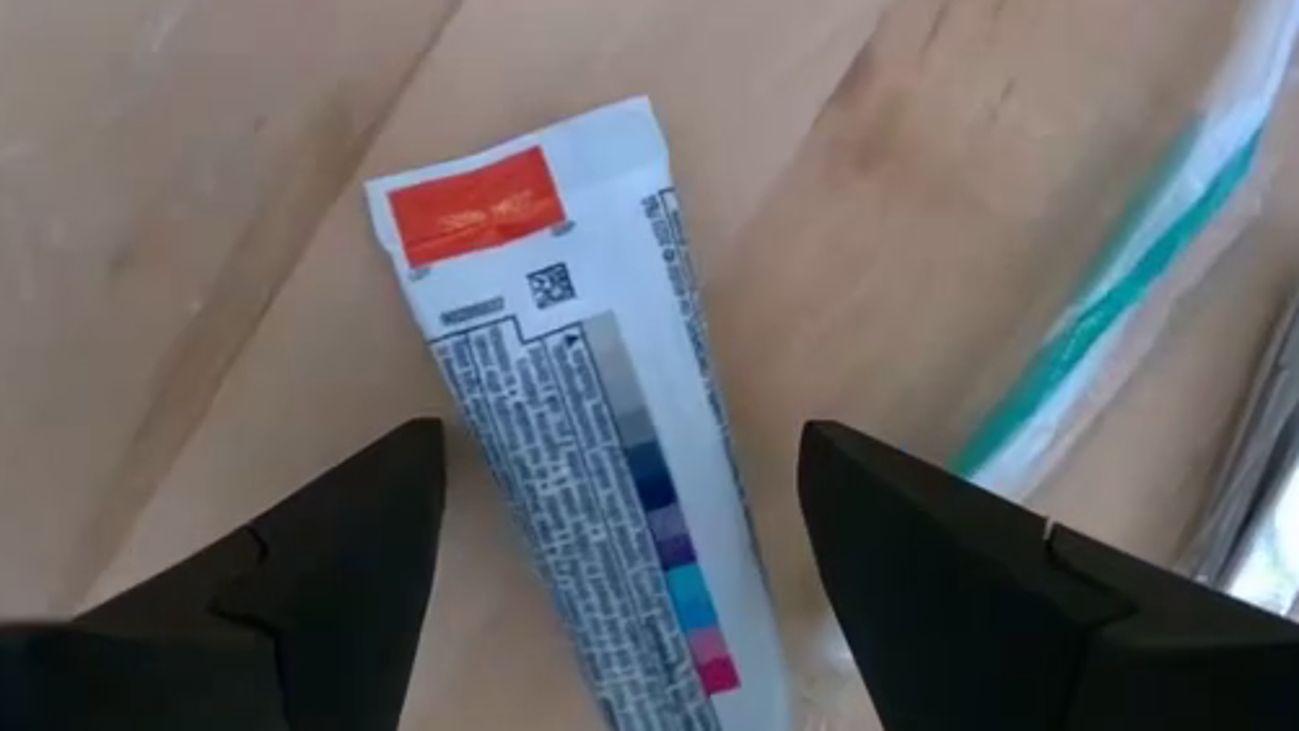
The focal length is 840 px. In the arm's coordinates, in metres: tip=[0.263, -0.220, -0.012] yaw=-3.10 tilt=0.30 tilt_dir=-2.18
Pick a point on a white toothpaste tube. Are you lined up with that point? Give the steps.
White toothpaste tube: at (571, 429)
Spot straight below the gripper: (629, 464)
Offset right in the image ≈ -0.012 m
Offset up in the image ≈ 0.008 m
Image right, in the arm's axes = (cos(yaw), sin(yaw)) = (cos(-3.10), sin(-3.10)) = (-0.999, -0.042)
Image up, in the arm's axes = (-sin(yaw), cos(yaw)) = (0.042, -0.999)
Move = offset right × image right + offset up × image up = -0.012 × (-0.999, -0.042) + 0.008 × (0.042, -0.999) = (0.012, -0.007) m
Goal = tip + move = (0.263, -0.220) + (0.012, -0.007) = (0.275, -0.227) m
Distance to move = √(0.012² + (-0.007)²) = 0.014 m
Lined up (within 0.02 m)? 0.014 < 0.02, so yes
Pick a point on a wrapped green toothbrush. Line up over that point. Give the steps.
Wrapped green toothbrush: at (1129, 270)
Spot straight below the gripper: (629, 464)
Offset right in the image ≈ 0.063 m
Offset up in the image ≈ 0.024 m
Image right, in the arm's axes = (cos(yaw), sin(yaw)) = (cos(-3.10), sin(-3.10)) = (-0.999, -0.042)
Image up, in the arm's axes = (-sin(yaw), cos(yaw)) = (0.042, -0.999)
Move = offset right × image right + offset up × image up = 0.063 × (-0.999, -0.042) + 0.024 × (0.042, -0.999) = (-0.062, -0.027) m
Goal = tip + move = (0.263, -0.220) + (-0.062, -0.027) = (0.201, -0.247) m
Distance to move = √((-0.062)² + (-0.027)²) = 0.068 m
Lined up before moving (within 0.02 m)? 0.068 ≥ 0.02, so no
